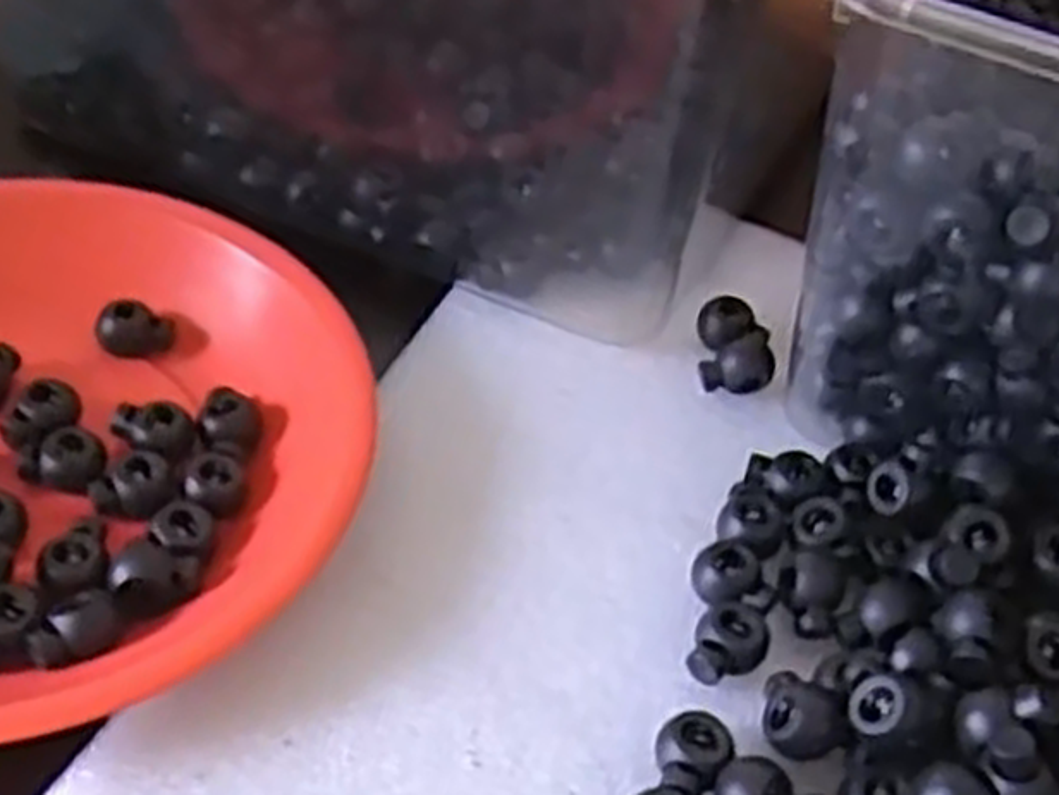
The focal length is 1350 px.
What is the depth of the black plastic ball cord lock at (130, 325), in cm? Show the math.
Edges: (94, 330), (175, 329)
Actual size: about 2.4 cm
Size in the image = sqrt((175 - 94)^2 + (330 - 329)^2) = 81 px
Depth = focal length * actual size / size in the image = 1350 * 2.4 / 81 = 40.0 cm
